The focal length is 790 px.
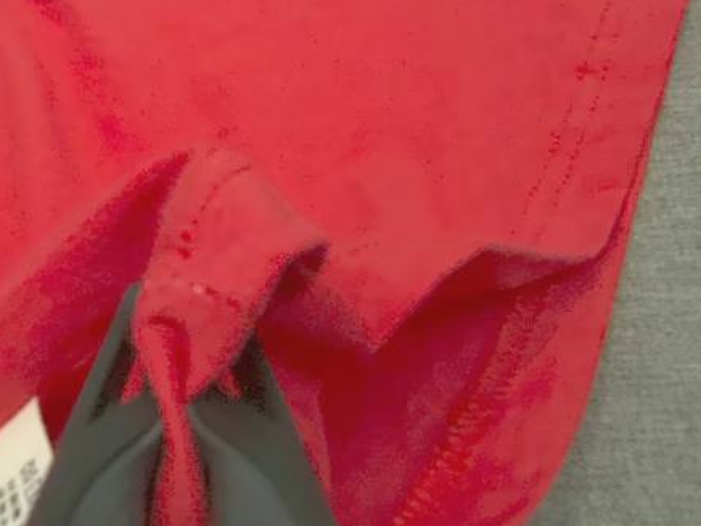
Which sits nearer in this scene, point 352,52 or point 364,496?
point 364,496

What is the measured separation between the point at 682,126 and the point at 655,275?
0.039m

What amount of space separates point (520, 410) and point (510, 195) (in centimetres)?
4.8

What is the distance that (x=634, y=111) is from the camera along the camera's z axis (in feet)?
0.620

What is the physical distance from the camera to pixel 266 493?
0.068 m

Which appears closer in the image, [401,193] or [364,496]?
[364,496]

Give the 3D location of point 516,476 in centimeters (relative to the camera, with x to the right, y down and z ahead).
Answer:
(2.7, 3.6, 14.4)

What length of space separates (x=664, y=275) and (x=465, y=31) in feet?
0.266

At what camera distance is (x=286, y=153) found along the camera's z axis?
191 millimetres

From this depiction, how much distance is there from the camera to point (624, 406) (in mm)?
155

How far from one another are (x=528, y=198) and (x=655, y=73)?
0.046 metres

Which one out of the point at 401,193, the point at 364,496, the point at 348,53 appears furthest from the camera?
the point at 348,53

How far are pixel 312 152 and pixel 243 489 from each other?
13.0 centimetres

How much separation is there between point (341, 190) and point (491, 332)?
0.045 metres

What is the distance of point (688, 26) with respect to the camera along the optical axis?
20.6 centimetres

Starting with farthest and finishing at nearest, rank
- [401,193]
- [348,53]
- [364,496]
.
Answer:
[348,53] → [401,193] → [364,496]

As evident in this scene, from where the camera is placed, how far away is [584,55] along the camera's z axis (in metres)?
0.201

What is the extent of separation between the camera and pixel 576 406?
5.91 inches

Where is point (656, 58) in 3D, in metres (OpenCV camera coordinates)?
(0.067, -0.046, 0.198)

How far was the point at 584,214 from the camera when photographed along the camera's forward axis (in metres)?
0.173

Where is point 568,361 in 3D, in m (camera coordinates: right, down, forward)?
(0.037, 0.017, 0.155)

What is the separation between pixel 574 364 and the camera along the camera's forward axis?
6.09 inches

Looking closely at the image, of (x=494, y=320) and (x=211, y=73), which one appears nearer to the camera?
(x=494, y=320)
